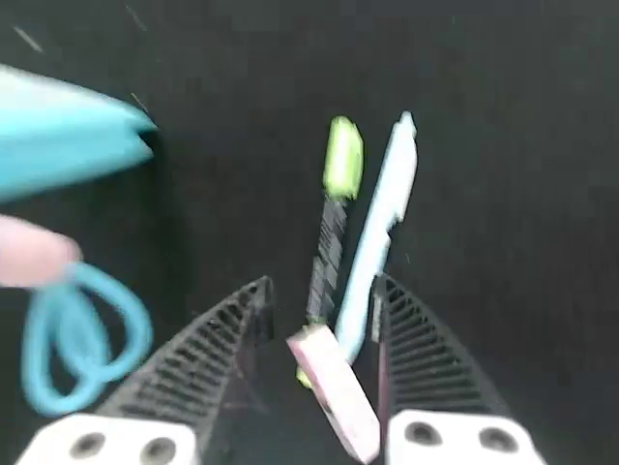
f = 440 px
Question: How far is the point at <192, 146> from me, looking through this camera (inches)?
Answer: 9.3 inches

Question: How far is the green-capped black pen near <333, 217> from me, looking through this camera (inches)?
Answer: 9.2 inches

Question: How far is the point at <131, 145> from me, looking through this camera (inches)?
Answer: 9.1 inches

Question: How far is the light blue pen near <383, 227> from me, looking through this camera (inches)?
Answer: 9.3 inches

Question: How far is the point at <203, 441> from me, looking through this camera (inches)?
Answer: 3.0 inches

